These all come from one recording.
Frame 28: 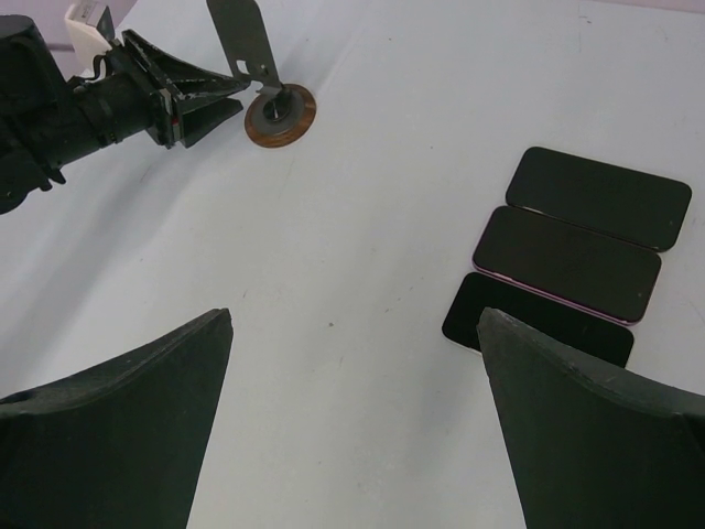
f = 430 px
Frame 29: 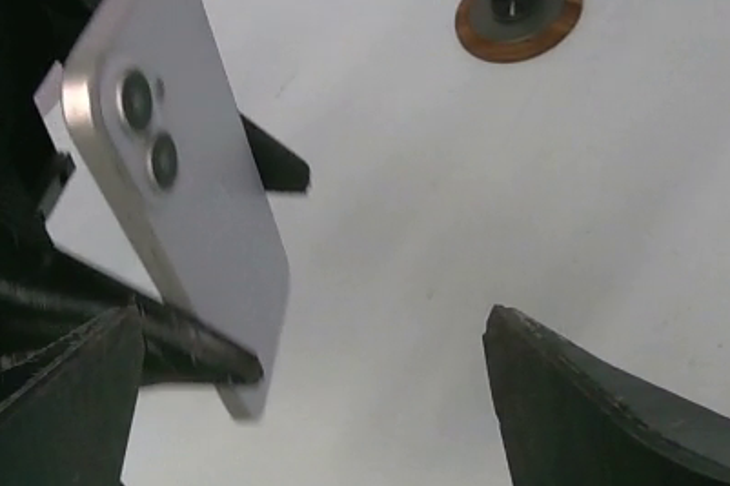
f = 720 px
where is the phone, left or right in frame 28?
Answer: Right
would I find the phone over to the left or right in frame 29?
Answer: Left
